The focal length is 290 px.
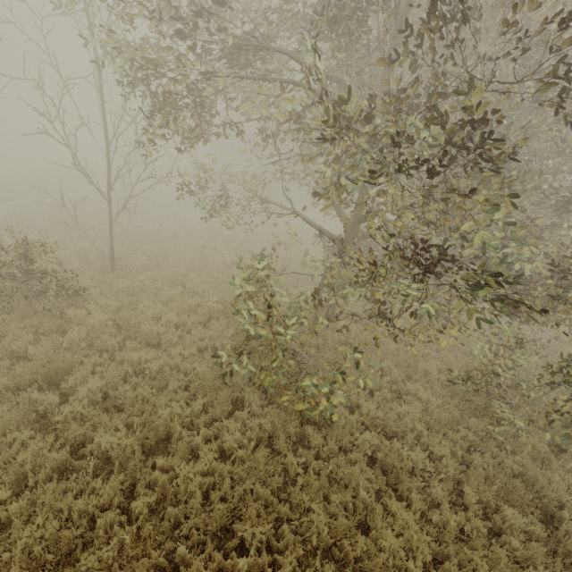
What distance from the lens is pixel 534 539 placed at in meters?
5.14

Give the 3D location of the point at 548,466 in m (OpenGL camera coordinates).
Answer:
(5.75, -3.95, -6.27)

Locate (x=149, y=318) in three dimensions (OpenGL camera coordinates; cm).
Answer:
(-428, -102, -898)

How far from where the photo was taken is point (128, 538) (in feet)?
13.0

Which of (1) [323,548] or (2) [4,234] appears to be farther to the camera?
(2) [4,234]

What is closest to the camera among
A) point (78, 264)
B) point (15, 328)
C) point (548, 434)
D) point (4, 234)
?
point (548, 434)

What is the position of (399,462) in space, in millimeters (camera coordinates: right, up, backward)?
(2162, -3375, -5469)

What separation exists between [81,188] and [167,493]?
88.2ft

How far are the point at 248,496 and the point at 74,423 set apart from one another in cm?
343

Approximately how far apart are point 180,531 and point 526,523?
6053 mm

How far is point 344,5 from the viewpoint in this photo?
5.09 m

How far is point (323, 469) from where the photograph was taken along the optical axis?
18.7 ft

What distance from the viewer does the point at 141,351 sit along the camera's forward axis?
23.4 feet

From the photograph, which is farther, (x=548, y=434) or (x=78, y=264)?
(x=78, y=264)

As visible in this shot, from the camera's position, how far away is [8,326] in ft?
23.6

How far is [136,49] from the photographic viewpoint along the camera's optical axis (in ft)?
18.8

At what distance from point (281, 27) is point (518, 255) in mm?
9029

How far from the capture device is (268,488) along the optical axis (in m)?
5.05

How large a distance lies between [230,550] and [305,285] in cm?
981

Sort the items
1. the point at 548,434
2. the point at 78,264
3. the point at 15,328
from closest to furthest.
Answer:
1. the point at 548,434
2. the point at 15,328
3. the point at 78,264

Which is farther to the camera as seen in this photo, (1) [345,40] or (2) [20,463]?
(1) [345,40]

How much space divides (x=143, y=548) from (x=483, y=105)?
7288mm

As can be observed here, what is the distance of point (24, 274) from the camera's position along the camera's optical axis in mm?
8523
